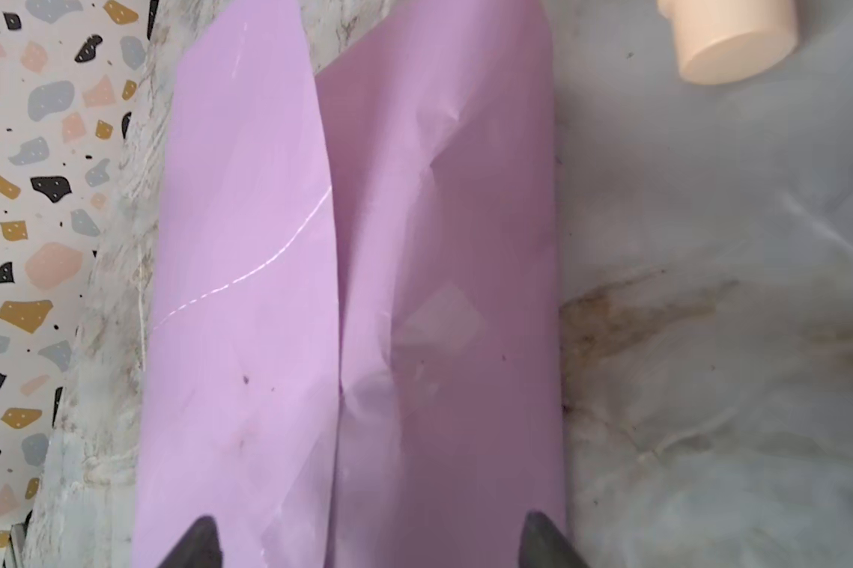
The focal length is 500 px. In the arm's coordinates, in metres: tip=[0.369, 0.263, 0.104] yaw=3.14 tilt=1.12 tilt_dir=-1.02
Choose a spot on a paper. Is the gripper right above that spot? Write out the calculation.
Paper: at (373, 292)
Going straight down, the gripper lands at: (400, 537)
Error right in the image ≈ 0.001 m
Error up in the image ≈ 0.046 m
Image right, in the arm's axes = (cos(yaw), sin(yaw)) = (cos(3.14), sin(3.14)) = (-1.000, 0.002)
Image up, in the arm's axes = (-sin(yaw), cos(yaw)) = (-0.002, -1.000)
Move = error right × image right + error up × image up = 0.001 × (-1.000, 0.002) + 0.046 × (-0.002, -1.000) = (-0.001, -0.046) m
New position = tip + move = (0.369, 0.263) + (-0.001, -0.046) = (0.368, 0.217) m
Distance to move = √((-0.001)² + (-0.046)²) = 0.046 m
Lined up (within 0.02 m)? 0.046 ≥ 0.02, so no
